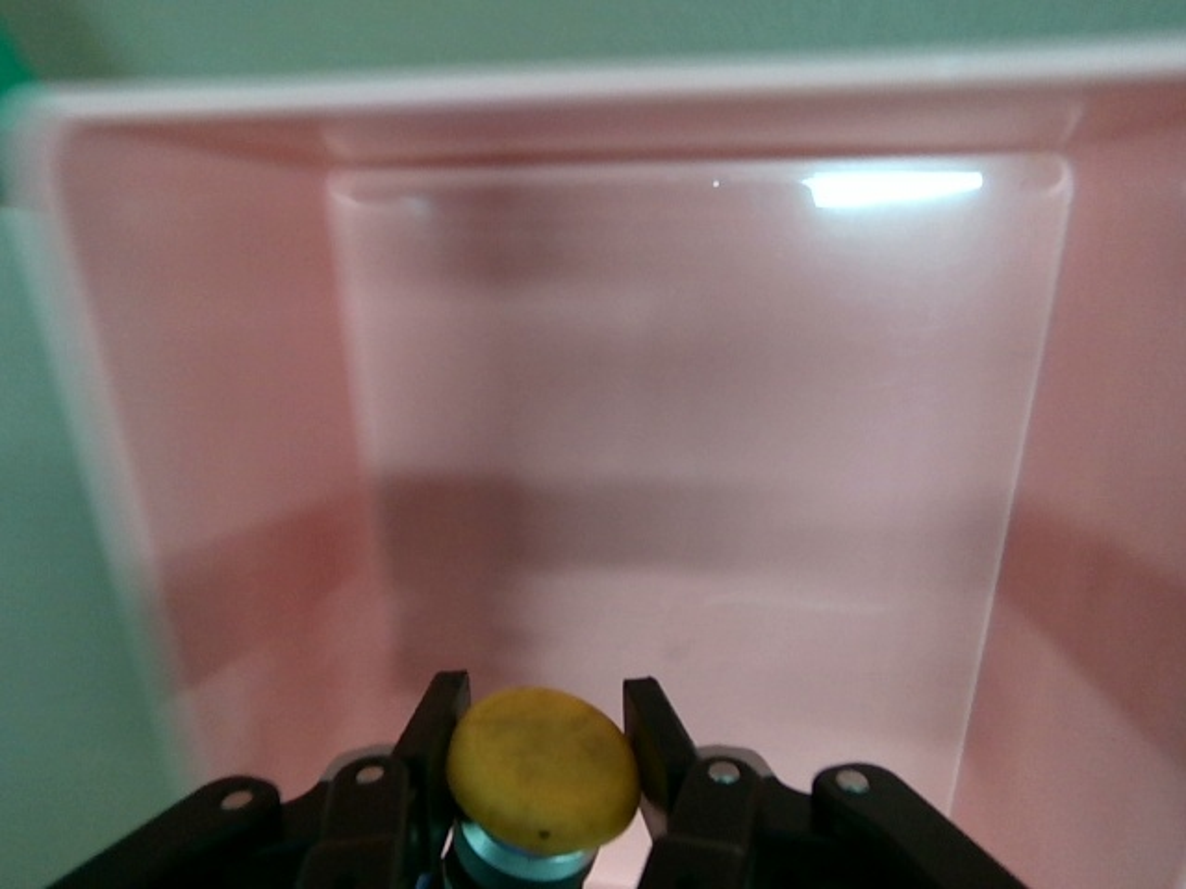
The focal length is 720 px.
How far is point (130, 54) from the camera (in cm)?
22.7
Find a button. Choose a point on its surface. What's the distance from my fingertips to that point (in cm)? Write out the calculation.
Where the fingertips would meet: at (550, 708), depth: about 16.4 cm
Button: at (542, 765), depth: about 13.0 cm
Forward = object depth - fingertip depth = 13.0 - 16.4 = -3.4 cm
Right of the fingertips: about 0.1 cm
Down from the fingertips: about -0.2 cm
Distance = sqrt(forward^2 + right^2 + down^2) = sqrt((-3.4)^2 + 0.1^2 + (-0.2)^2) = 3.4 cm
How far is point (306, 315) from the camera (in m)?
0.227
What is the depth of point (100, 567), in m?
0.304
